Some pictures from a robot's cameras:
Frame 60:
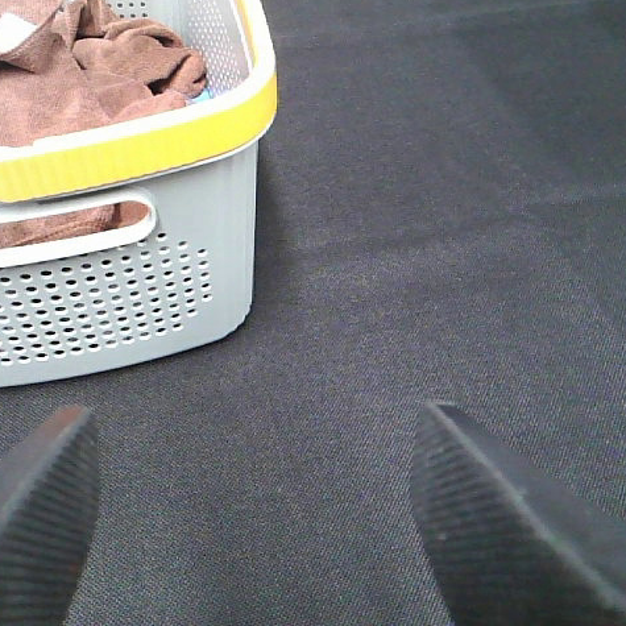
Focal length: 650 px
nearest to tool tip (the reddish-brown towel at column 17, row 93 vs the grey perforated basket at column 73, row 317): The grey perforated basket.
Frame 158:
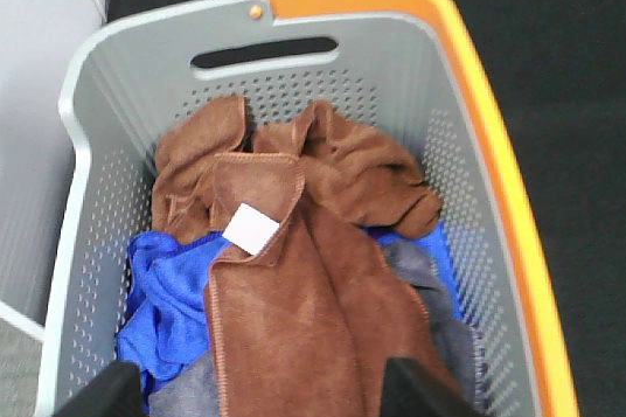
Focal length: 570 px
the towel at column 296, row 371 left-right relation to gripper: Right.
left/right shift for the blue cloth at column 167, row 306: Left by 6 centimeters.
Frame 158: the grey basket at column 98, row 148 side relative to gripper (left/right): Left.
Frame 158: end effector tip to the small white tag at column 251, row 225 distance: 26 centimeters.
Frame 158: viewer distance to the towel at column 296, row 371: 36 centimeters.
